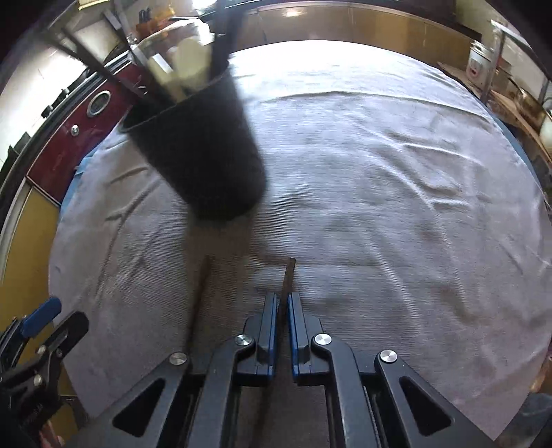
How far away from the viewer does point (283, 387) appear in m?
0.110

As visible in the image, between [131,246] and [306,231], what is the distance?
169mm

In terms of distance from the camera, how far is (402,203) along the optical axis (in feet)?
0.475

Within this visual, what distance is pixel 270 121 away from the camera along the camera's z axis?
0.688 ft

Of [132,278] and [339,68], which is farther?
[339,68]

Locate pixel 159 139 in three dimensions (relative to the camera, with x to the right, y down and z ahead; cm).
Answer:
(-6.1, -5.2, 8.5)

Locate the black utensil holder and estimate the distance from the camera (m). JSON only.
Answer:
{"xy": [204, 155], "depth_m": 0.105}

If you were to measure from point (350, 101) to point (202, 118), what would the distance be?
209 millimetres

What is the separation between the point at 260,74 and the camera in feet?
0.924

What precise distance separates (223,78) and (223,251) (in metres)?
0.117

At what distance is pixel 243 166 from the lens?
131 mm

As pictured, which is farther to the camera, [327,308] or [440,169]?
[440,169]

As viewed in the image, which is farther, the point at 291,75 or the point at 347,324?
the point at 291,75

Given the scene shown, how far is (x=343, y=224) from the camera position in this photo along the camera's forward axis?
5.77 inches

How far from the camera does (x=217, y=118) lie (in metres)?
0.092

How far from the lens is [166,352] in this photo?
0.129m

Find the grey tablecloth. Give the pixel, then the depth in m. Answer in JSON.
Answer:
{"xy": [397, 207], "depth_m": 0.144}

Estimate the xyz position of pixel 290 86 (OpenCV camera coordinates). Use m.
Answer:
(0.016, -0.224, 0.243)

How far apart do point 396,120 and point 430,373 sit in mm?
246

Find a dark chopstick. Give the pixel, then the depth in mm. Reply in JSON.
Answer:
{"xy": [288, 276], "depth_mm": 137}
